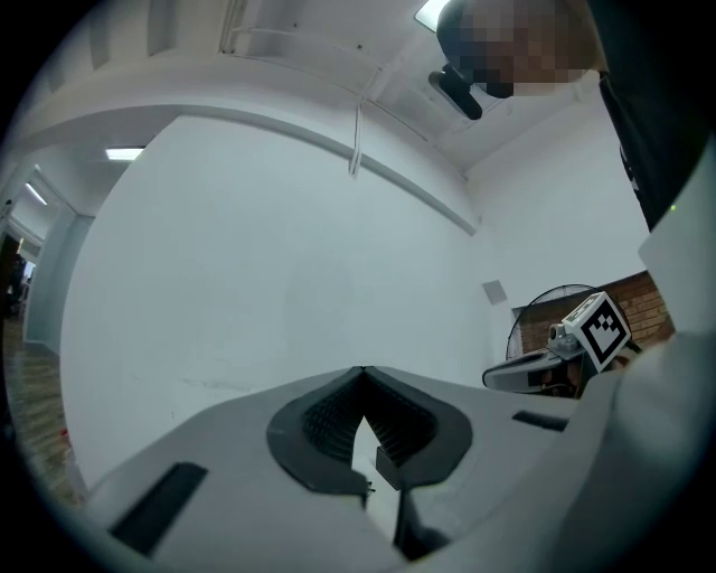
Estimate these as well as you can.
[INFO] depth diff the spot at (406, 360) - the spot at (260, 228): 14.7 centimetres.
[INFO] farther from camera (the spot at (265, 245) vs the spot at (355, 281)): The spot at (355, 281).
[INFO] which nearer the spot at (263, 140) vs the spot at (328, 368): The spot at (328, 368).
[INFO] sensor-to-spot at (448, 329) distance: 84.4 centimetres.
